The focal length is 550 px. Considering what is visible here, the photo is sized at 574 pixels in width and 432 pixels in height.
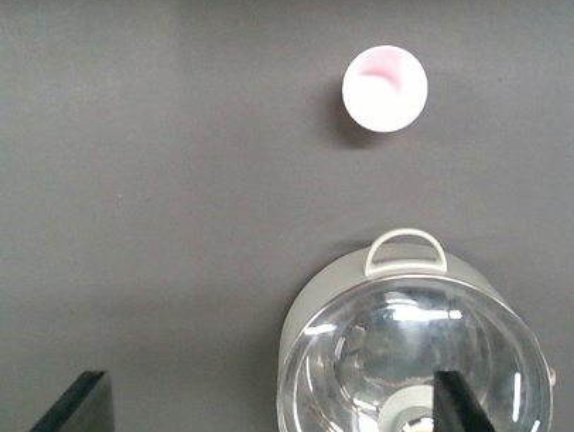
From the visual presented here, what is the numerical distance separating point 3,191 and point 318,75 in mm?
365

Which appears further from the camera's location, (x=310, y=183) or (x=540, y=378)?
(x=310, y=183)

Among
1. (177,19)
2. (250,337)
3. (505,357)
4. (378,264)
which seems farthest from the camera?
(250,337)

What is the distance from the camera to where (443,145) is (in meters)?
0.58

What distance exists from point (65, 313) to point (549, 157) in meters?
0.56

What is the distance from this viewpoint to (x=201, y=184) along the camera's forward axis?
1.941ft

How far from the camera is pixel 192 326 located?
24.22 inches

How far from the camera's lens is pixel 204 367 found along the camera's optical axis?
2.040 feet

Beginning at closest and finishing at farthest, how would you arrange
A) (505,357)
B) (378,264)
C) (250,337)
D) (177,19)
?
1. (378,264)
2. (505,357)
3. (177,19)
4. (250,337)

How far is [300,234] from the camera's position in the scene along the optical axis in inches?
23.49

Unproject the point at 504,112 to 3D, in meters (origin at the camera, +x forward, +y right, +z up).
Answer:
(0.571, 0.230, 0.109)

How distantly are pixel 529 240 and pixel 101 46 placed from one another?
1.652ft

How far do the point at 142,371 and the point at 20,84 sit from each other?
1.118ft

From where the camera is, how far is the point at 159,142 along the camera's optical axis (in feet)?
1.92

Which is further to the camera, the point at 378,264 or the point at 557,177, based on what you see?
the point at 557,177

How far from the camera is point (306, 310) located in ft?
1.70

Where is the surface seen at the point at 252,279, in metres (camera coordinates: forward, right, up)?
(0.605, -0.038, -0.070)

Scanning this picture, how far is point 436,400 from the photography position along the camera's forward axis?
0.14 metres

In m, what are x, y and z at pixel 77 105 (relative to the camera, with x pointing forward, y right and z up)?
(0.583, -0.224, 0.118)

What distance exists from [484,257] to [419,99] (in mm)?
200

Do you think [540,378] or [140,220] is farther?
[140,220]

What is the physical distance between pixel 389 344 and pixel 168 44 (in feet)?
1.30

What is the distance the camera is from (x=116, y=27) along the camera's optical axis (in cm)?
57.0
